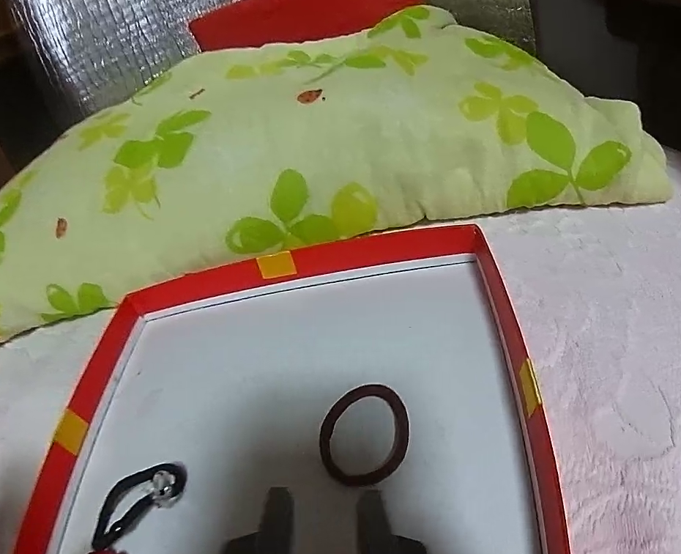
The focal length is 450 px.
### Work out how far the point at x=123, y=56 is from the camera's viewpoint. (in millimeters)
about 810 mm

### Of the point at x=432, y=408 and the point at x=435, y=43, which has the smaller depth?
the point at x=432, y=408

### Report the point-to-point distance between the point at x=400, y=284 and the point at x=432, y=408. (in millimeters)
about 98 mm

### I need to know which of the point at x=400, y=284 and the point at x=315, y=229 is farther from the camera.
the point at x=315, y=229

